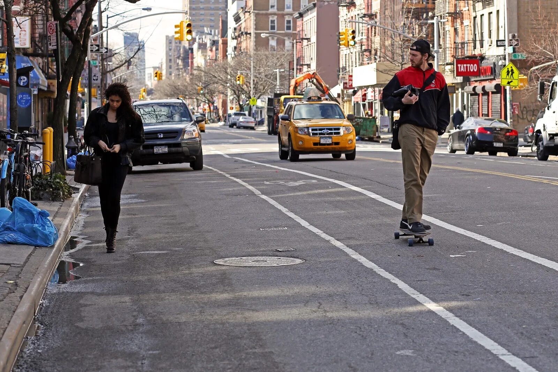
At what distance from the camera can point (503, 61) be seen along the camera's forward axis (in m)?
50.3

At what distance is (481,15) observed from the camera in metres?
60.0

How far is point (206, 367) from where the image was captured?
217 inches

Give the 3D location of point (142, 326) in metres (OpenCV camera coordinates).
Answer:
(-0.95, 0.98, 6.62)

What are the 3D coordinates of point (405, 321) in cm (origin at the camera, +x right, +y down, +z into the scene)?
(87, 93, 653)

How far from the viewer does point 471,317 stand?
662cm

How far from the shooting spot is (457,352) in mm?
5672

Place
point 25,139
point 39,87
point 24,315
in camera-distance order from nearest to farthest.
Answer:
1. point 24,315
2. point 25,139
3. point 39,87

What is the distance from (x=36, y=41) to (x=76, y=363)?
43034 mm

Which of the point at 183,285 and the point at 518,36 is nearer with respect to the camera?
the point at 183,285

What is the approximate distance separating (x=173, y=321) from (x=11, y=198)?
6746mm

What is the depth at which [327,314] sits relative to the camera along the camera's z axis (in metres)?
6.80

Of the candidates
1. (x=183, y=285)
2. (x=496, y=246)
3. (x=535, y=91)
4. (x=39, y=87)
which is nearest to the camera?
(x=183, y=285)

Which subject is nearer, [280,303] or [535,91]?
[280,303]

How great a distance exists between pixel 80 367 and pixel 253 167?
20.1 m

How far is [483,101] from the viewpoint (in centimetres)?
6038

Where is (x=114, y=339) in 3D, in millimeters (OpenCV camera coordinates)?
(-1085, 1012, 6258)

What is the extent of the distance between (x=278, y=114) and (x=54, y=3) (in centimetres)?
4052

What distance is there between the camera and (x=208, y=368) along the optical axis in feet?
18.0

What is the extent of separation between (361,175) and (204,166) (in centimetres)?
758

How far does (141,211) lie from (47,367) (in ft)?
29.7

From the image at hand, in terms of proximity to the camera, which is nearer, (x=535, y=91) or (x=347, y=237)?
(x=347, y=237)

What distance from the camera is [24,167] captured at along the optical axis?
1310 cm
